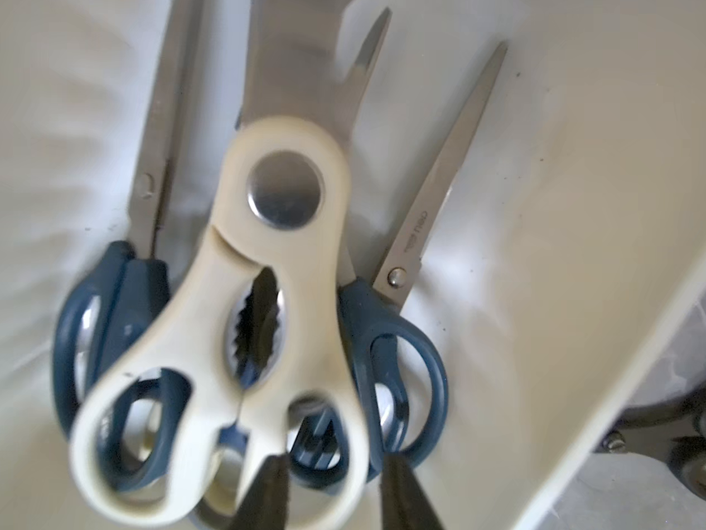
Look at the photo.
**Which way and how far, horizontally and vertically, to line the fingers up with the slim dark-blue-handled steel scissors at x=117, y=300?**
left: 6.5 cm / up: 2.6 cm

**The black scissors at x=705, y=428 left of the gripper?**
no

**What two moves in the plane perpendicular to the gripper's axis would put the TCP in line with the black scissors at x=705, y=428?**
right: 17.1 cm / down: 5.1 cm

